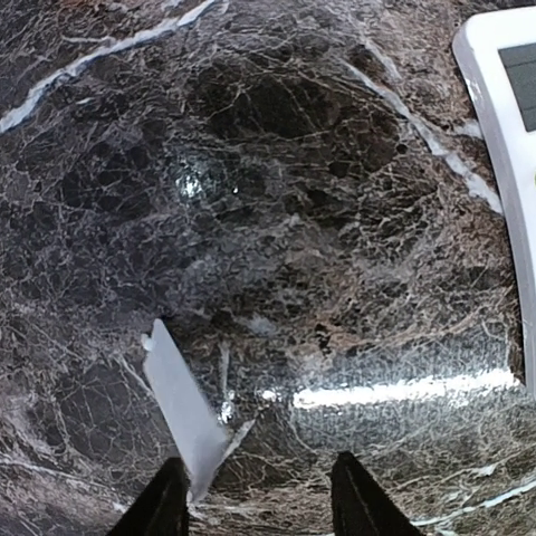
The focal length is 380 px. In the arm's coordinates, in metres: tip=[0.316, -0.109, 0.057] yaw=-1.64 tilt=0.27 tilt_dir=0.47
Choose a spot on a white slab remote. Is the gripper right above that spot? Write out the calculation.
White slab remote: pixel (533, 66)
Going straight down, the gripper lands at: (276, 393)
Error right in the image: about 0.083 m
Error up in the image: about 0.114 m
Image right, in the arm's axes = (cos(yaw), sin(yaw)) = (cos(-1.64), sin(-1.64)) = (-0.069, -0.998)
Image up, in the arm's axes = (-sin(yaw), cos(yaw)) = (0.998, -0.069)
Move = error right * image right + error up * image up = 0.083 * (-0.069, -0.998) + 0.114 * (0.998, -0.069) = (0.108, -0.091) m
New position = tip + move = (0.316, -0.109) + (0.108, -0.091) = (0.424, -0.200) m
Length of the move = sqrt(0.108^2 + (-0.091)^2) = 0.141 m
Lined up (within 0.02 m)? 0.141 >= 0.02, so no
